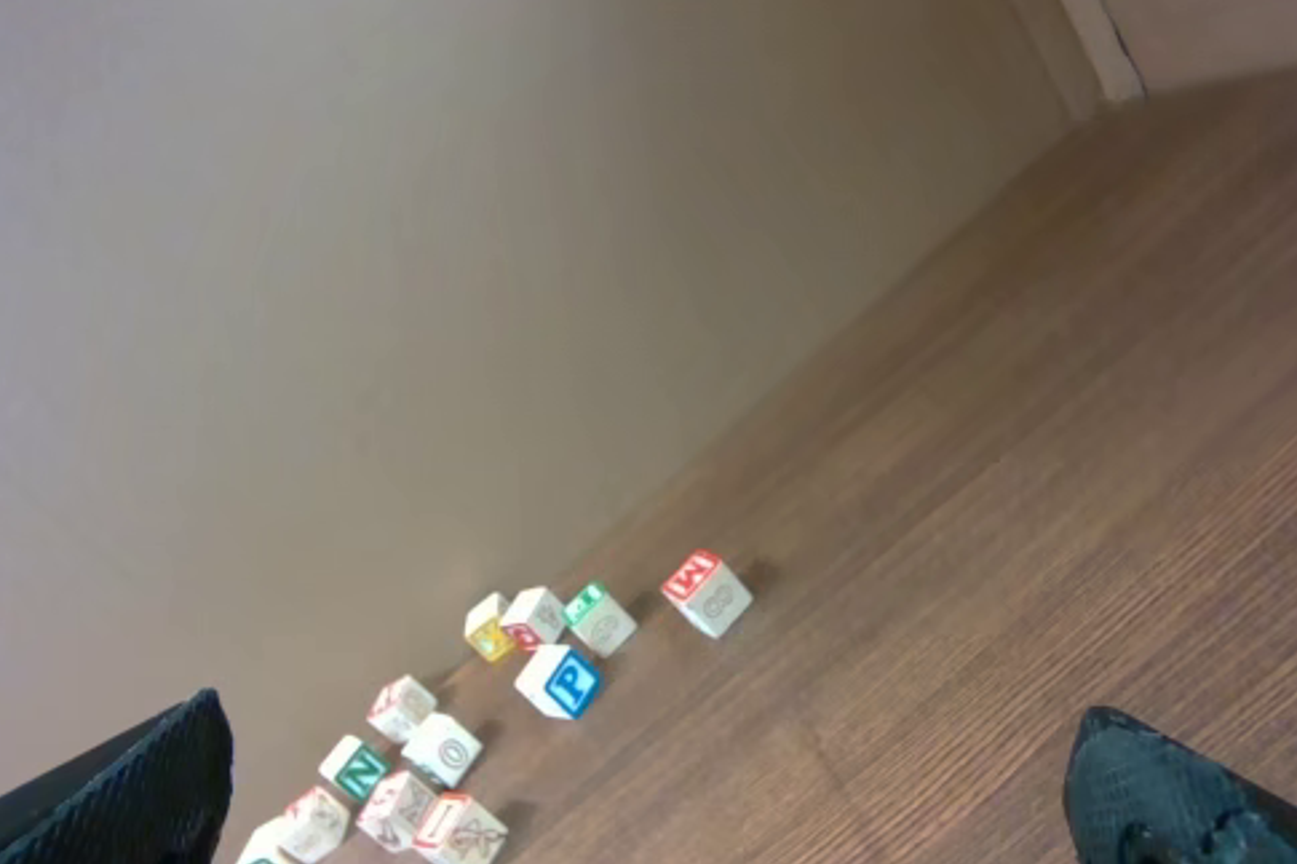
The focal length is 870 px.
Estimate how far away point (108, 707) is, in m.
0.585
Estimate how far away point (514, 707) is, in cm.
53.9
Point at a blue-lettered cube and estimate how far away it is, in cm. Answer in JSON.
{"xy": [560, 675], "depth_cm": 49.0}
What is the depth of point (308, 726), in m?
0.627
